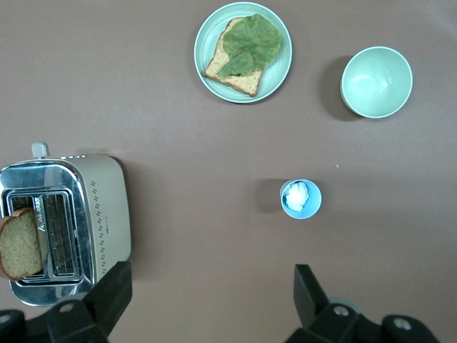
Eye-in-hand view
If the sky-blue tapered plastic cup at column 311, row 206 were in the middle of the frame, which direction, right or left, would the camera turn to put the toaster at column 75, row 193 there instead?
Left.
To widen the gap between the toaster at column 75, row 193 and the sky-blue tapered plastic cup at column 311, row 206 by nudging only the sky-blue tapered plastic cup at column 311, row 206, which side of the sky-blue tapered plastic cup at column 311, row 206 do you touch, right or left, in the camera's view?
Left.
